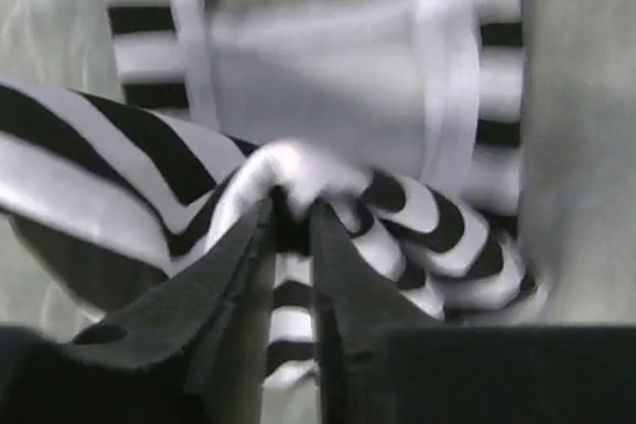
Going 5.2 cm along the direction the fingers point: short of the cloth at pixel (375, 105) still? Yep
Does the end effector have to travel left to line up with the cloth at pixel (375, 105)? Nope
